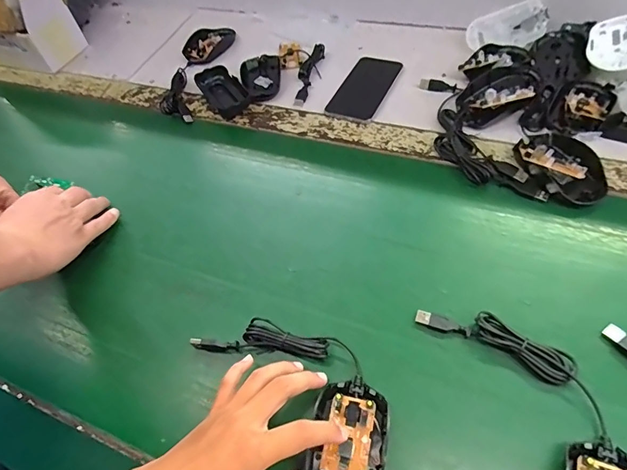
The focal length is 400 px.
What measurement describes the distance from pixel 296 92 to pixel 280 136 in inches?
3.48

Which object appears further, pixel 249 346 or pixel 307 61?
pixel 307 61

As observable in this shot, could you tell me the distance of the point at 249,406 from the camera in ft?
1.006

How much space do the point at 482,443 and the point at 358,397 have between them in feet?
0.348

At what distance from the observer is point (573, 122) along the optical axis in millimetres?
508

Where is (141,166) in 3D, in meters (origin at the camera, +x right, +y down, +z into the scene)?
(-0.284, -0.112, 0.649)

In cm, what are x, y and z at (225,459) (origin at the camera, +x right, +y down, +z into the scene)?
(-6.1, 15.5, 27.5)

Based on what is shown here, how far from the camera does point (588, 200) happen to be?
0.441 meters

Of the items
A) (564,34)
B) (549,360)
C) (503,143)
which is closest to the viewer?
(549,360)

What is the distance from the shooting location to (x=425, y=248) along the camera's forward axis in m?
0.428

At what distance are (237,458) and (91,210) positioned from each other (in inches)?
13.20

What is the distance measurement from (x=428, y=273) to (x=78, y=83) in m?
0.648

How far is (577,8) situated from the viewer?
2.423 feet

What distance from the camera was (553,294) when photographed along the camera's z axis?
39.7 cm

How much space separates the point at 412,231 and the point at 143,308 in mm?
308

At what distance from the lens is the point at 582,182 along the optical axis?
448mm

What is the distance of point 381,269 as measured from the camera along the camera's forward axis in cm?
42.1

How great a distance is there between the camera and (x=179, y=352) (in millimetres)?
410

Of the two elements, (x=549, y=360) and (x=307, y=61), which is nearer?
(x=549, y=360)

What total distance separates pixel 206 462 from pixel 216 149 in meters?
0.404

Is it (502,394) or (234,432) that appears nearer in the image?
(234,432)

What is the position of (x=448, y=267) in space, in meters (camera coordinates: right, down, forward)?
(0.136, 0.033, 0.414)

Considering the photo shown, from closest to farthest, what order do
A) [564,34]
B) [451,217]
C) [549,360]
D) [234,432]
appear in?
[234,432], [549,360], [451,217], [564,34]
